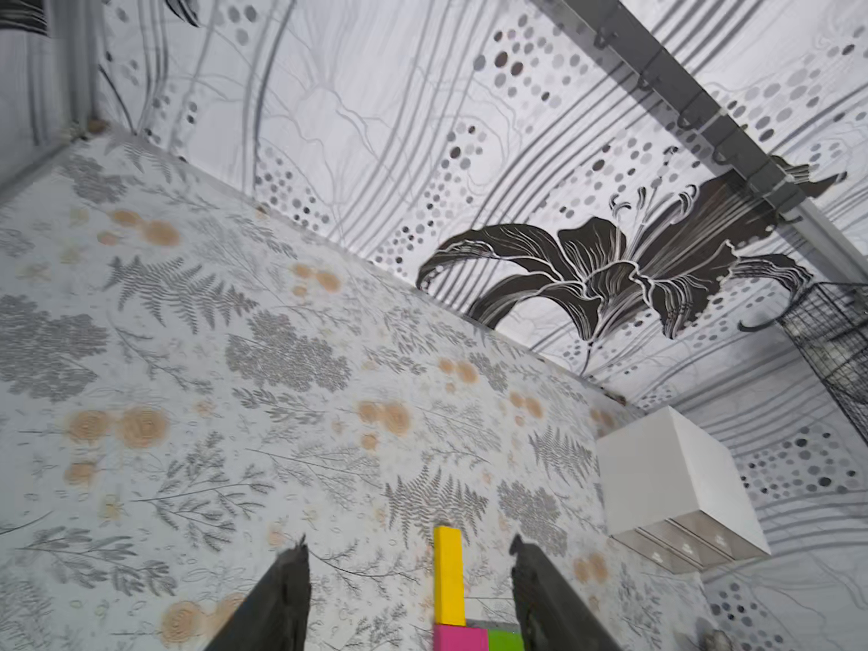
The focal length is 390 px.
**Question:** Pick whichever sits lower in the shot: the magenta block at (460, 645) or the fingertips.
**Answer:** the magenta block at (460, 645)

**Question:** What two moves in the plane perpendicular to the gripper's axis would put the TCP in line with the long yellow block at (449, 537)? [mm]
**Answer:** right by 54 mm and down by 303 mm

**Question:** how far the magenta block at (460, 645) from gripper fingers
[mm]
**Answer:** 388 mm

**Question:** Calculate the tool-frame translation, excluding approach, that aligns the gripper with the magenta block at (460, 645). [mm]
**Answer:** right by 59 mm and down by 349 mm

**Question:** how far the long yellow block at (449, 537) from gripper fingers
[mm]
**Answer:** 392 mm

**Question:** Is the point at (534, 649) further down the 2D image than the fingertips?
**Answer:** yes

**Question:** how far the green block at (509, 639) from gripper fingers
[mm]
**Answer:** 29 mm

